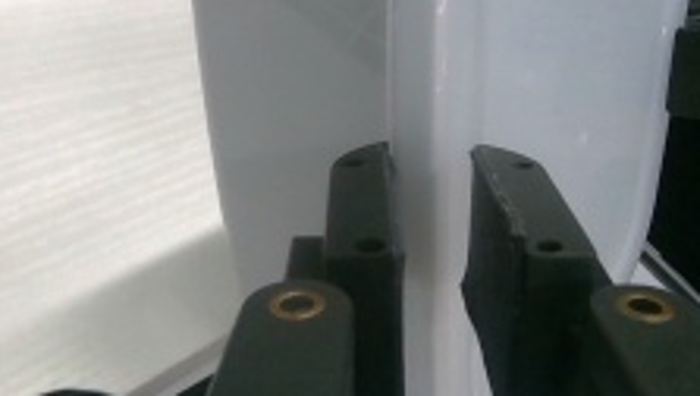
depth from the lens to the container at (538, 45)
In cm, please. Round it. ~16 cm
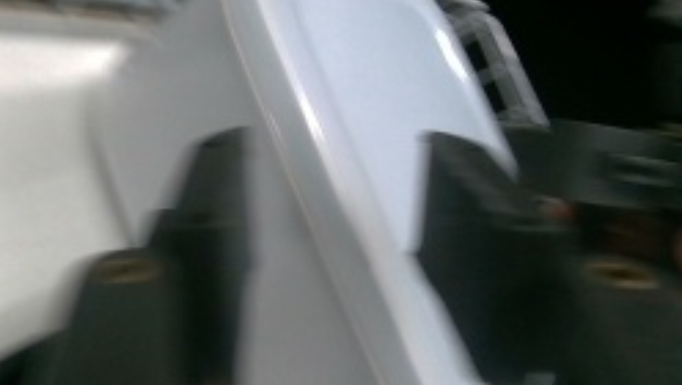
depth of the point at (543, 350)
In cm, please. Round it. ~8 cm
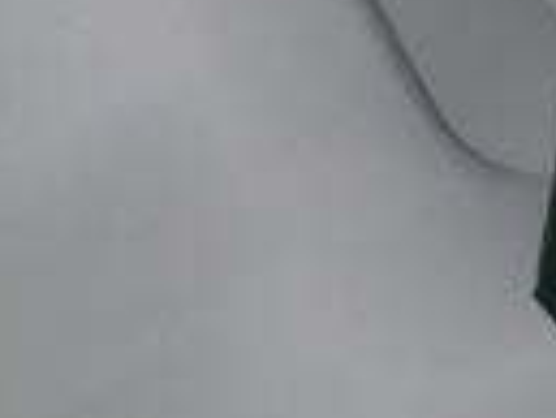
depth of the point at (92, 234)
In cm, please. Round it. ~19 cm
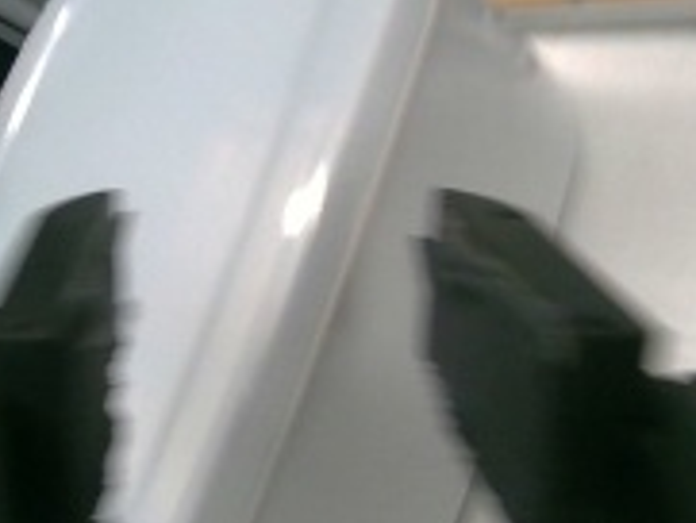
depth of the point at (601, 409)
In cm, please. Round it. ~8 cm
